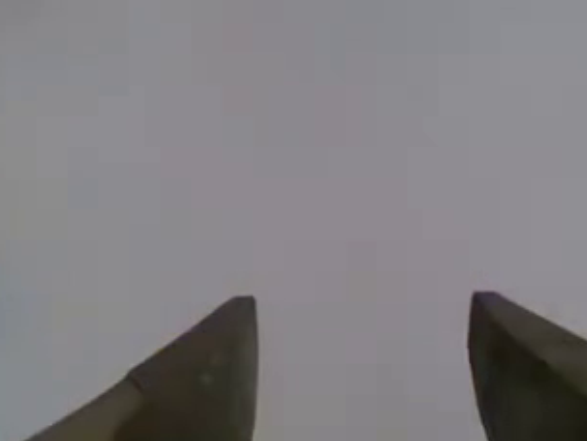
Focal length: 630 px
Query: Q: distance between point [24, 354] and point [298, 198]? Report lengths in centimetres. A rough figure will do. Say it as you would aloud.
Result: sixteen centimetres
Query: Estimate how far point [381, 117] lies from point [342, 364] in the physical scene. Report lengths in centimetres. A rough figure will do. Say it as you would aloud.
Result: thirteen centimetres
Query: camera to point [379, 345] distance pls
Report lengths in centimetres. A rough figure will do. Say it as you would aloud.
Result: thirty centimetres
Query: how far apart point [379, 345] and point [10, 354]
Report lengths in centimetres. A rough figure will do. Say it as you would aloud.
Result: nineteen centimetres
